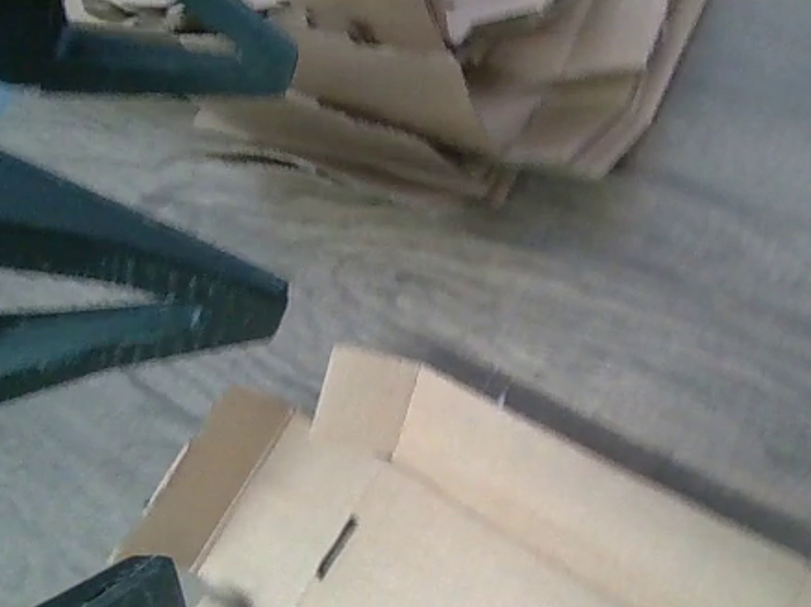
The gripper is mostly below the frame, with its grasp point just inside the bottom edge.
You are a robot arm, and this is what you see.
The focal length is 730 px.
camera-to-cardboard at 450,598 distance ... 30 centimetres
L/R of the cardboard at 450,598 w.r.t. gripper ... left
